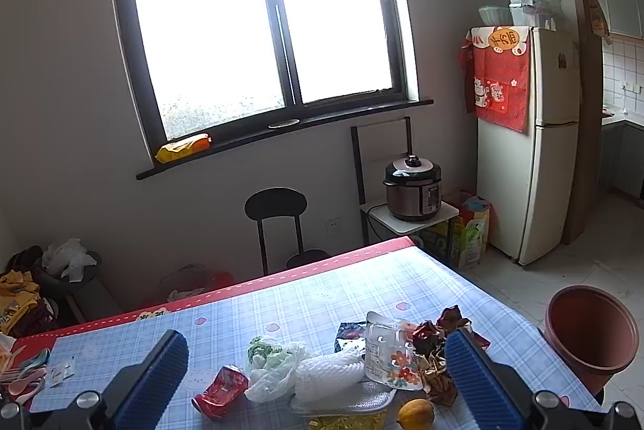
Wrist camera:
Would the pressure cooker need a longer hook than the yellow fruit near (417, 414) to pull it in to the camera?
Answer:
Yes.
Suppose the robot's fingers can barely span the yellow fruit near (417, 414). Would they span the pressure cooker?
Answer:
No.
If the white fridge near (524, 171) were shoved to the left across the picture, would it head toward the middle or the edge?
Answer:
The middle.
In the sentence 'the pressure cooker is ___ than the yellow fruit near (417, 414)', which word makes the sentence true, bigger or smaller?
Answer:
Bigger.
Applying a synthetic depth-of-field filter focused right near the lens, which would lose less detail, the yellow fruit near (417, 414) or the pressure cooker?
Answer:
The yellow fruit.
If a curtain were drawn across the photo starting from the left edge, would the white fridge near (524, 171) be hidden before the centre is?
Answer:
No.
